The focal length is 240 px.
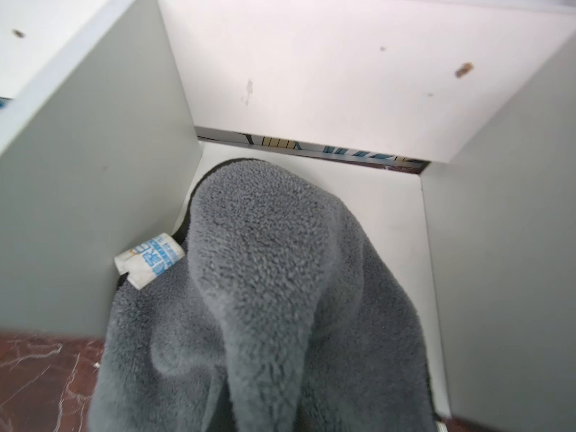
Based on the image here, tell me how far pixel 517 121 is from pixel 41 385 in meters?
0.565

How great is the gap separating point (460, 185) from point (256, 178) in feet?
0.441

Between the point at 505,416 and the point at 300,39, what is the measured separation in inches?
7.38

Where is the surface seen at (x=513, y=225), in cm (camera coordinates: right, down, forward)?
(10.3, 0.4, 12.4)

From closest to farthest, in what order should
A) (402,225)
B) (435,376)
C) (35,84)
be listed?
(35,84) → (435,376) → (402,225)

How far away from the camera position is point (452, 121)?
5.91 inches

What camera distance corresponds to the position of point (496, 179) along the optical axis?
0.136 m

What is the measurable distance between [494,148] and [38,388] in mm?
559

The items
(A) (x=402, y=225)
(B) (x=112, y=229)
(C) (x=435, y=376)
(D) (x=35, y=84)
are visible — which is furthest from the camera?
(A) (x=402, y=225)

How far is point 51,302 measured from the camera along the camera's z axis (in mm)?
83

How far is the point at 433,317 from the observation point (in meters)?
0.165

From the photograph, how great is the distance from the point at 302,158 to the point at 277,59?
0.083 m

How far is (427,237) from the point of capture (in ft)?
0.616

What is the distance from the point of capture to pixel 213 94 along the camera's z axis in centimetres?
15.6

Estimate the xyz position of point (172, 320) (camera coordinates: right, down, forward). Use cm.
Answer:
(-4.9, 4.2, 9.9)

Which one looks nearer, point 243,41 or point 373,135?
point 243,41

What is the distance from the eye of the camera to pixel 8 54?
0.140 meters

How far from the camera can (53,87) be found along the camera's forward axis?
0.071 metres

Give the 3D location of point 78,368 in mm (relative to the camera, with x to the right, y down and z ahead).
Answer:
(-309, 209, 325)

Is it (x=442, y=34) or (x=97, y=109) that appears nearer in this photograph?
(x=97, y=109)

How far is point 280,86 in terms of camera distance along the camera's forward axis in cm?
14.5

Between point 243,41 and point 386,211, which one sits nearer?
point 243,41

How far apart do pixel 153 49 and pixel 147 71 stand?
0.012 m
